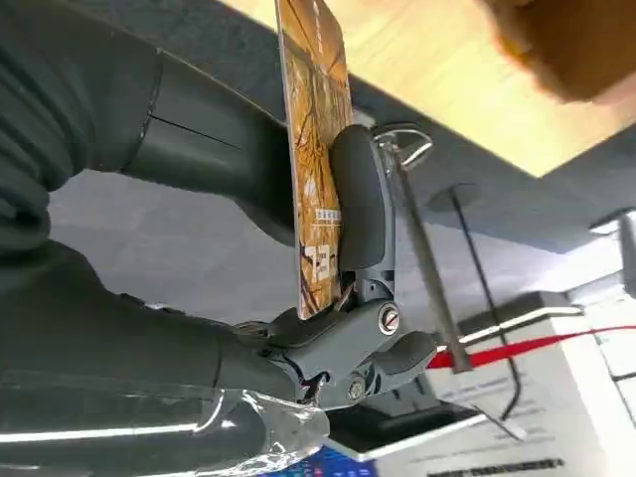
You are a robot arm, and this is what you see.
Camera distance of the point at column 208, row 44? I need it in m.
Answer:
1.137
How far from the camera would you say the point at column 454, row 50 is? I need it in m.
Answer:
0.320
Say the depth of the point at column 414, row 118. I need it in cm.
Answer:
158.2
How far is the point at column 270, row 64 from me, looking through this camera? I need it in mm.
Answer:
1228
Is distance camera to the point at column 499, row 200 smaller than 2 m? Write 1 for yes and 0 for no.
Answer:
0
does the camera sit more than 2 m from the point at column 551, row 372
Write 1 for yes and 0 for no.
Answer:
1
